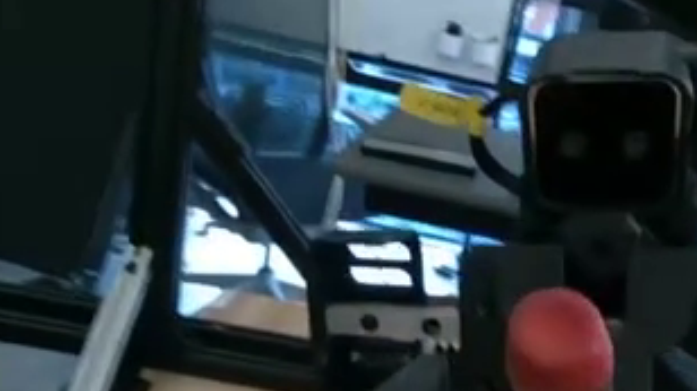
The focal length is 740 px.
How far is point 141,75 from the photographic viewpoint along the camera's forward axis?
0.596 metres

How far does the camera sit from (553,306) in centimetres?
10.1

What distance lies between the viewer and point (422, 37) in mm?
2695

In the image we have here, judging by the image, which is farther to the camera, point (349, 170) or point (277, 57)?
point (277, 57)

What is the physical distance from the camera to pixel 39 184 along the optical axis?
2593 mm

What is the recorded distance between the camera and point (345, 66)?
9.034 ft

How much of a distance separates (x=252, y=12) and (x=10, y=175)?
94.7 cm

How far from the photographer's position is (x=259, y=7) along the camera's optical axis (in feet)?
8.011

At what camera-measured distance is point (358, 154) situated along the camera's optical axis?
1.024m

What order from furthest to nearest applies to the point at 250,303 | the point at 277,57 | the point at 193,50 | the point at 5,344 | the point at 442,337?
the point at 277,57 > the point at 250,303 > the point at 5,344 > the point at 193,50 > the point at 442,337

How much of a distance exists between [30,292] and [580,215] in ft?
2.047

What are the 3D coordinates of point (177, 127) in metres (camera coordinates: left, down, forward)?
(0.125, -0.050, 0.599)

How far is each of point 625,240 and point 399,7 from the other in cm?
256.7

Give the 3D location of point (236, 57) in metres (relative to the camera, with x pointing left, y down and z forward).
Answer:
(0.335, -0.430, 2.473)

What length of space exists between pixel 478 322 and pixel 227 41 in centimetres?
234.0

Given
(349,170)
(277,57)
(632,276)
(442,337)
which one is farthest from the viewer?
(277,57)

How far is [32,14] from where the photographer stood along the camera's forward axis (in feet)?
8.336

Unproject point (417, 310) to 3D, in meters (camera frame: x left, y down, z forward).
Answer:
(-0.022, 0.036, 0.228)

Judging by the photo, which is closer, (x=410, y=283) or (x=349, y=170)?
(x=410, y=283)

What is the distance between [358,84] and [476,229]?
1.905m

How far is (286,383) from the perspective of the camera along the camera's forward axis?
64.1 centimetres

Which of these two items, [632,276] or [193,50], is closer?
[632,276]

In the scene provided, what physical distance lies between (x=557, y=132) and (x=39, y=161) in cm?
258.8
